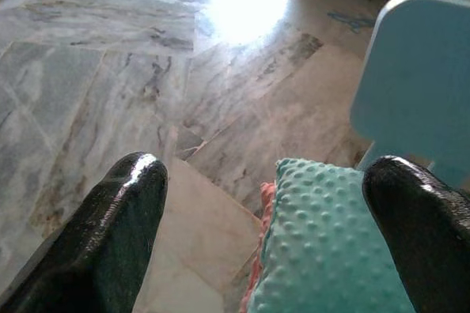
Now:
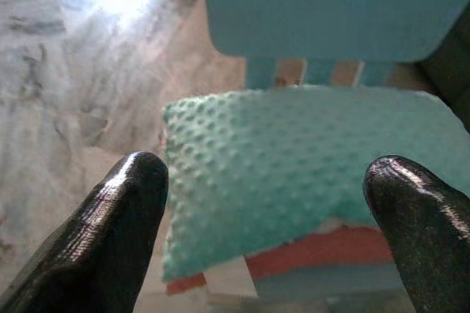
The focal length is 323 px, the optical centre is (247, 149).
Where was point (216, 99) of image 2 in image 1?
[337, 174]
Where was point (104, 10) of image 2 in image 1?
[230, 42]
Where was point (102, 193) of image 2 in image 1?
on the gripper
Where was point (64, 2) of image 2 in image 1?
[199, 27]
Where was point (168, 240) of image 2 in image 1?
[255, 297]
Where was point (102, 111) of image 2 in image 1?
[200, 130]
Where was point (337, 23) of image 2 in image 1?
out of view
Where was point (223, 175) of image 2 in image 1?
[334, 257]
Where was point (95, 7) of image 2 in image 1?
[223, 37]
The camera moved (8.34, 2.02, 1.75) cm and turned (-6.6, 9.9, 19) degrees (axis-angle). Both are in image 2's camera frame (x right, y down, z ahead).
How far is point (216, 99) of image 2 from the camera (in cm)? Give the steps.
Match in image 1: (337, 174)
Lens distortion: small
Corrected for the turn = (337, 174) rotated by (6.6, -9.9, -19) degrees = (277, 116)
Parallax in x = 277 − 216 = 61 px
Pixels from centre = 277 − 247 = 30 px
Depth = (focal length × move right − pixels from centre × move ahead) / parallax = (323 × 8.34 − 30 × 1.75) / 61 = (2693.82 − 52.5) / 61 = 2641.32 / 61 = 43.3 cm
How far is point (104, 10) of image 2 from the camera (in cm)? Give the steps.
Match in image 1: (230, 42)
Lens distortion: small
Corrected for the turn = (230, 42) rotated by (6.6, -9.9, -19) degrees = (128, 17)
Parallax in x = 128 − 104 = 24 px
Pixels from centre = 128 − 247 = -119 px
Depth = (focal length × move right − pixels from centre × move ahead) / parallax = (323 × 8.34 − (-119) × 1.75) / 24 = (2693.82 − (-208.25)) / 24 = 2902.07 / 24 = 120.9 cm
